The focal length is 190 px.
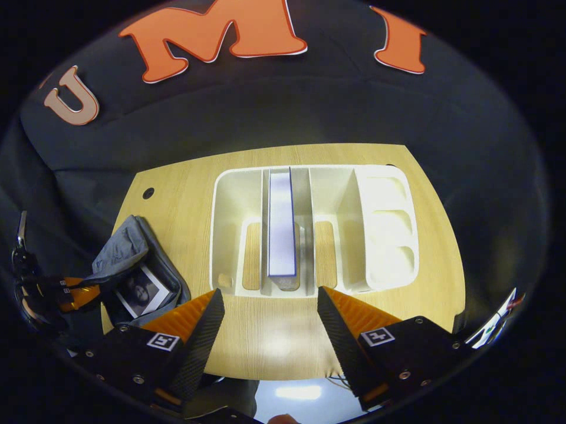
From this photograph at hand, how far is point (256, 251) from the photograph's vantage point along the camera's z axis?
1.401ft

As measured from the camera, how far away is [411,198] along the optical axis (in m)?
0.278

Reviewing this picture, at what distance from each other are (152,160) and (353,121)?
2.370 feet

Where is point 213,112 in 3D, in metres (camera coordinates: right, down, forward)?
(-0.178, -0.304, 0.418)

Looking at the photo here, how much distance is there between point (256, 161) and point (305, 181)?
1.020 ft

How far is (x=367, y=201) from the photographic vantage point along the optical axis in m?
0.292

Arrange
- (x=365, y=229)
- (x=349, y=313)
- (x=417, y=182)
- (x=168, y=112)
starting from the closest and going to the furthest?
(x=349, y=313) < (x=365, y=229) < (x=168, y=112) < (x=417, y=182)

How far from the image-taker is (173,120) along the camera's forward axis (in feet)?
1.358

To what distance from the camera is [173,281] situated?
39.3 centimetres

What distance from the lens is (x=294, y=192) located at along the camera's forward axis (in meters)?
0.374

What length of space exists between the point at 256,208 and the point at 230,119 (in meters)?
0.297

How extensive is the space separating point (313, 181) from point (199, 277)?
1.204ft

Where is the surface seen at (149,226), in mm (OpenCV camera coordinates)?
(-436, 52, 511)

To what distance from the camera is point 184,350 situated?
2.17 inches

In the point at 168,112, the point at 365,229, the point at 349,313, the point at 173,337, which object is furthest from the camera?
the point at 168,112

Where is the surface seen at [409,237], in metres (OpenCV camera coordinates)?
(0.211, 0.044, 0.261)

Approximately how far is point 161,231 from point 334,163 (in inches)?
23.04

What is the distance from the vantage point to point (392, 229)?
0.277m

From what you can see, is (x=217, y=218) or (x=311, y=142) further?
(x=311, y=142)

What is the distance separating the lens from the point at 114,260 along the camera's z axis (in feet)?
1.243

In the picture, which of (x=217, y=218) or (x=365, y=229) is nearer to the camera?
(x=365, y=229)

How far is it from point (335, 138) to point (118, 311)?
0.910 m

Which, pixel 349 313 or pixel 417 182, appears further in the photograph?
pixel 417 182
